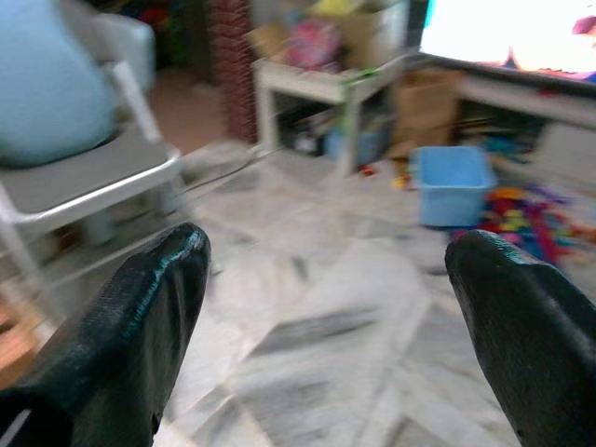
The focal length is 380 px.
<question>Next: depth of the spot at pixel column 40, row 321 minus depth of the spot at pixel column 312, row 384.
A: 16.2 centimeters B: 3.7 centimeters C: 7.7 centimeters</question>
<answer>A: 16.2 centimeters</answer>
<question>What's the z-distance of the spot at pixel column 56, row 106 from the camera?
A: 159.9 centimeters B: 285.0 centimeters C: 89.7 centimeters D: 50.4 centimeters</question>
<answer>C: 89.7 centimeters</answer>
<question>Depth to the spot at pixel column 394, row 352, please.
A: 92.8 centimeters B: 25.7 centimeters C: 176.3 centimeters D: 48.8 centimeters</question>
<answer>A: 92.8 centimeters</answer>
<question>Could you estimate how far the spot at pixel column 70, row 73 is from the camera?
A: 49.5 centimeters B: 90.9 centimeters</question>
<answer>B: 90.9 centimeters</answer>
